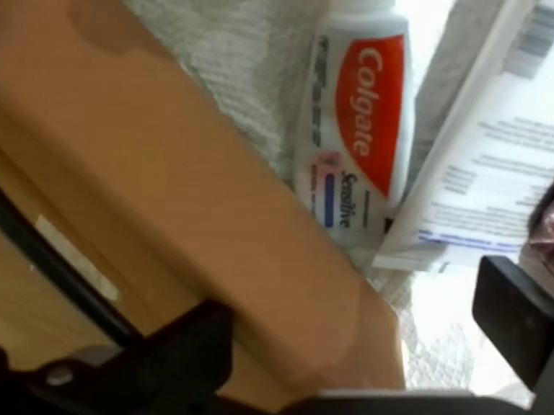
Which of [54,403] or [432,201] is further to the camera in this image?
[432,201]

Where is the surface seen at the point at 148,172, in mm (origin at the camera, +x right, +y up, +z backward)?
(-37, 10, -149)

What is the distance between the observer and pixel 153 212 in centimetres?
14.6

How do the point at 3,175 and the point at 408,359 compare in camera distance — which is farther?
the point at 408,359

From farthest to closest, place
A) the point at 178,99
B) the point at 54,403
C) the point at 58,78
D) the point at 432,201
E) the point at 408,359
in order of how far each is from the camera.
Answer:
the point at 408,359
the point at 432,201
the point at 178,99
the point at 58,78
the point at 54,403

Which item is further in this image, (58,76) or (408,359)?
(408,359)

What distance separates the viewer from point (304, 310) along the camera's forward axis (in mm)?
165

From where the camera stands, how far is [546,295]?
137mm

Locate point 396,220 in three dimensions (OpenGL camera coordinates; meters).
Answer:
(0.041, -0.005, -0.189)

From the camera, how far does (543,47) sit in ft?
0.560

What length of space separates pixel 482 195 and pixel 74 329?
158 millimetres

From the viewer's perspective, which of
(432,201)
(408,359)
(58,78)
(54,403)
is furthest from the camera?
(408,359)

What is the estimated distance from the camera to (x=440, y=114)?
7.08 inches

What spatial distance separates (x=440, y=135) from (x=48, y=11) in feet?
0.417

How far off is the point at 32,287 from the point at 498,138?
173 mm

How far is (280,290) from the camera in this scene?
161 millimetres

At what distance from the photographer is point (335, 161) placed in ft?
0.584

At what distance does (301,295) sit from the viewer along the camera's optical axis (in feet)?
0.544

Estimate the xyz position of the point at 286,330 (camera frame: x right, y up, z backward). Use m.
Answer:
(0.003, -0.037, -0.159)

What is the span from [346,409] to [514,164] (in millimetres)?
122

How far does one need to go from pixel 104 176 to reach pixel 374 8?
0.094 meters

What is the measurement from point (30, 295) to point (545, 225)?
186mm

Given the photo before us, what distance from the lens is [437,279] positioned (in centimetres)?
19.8
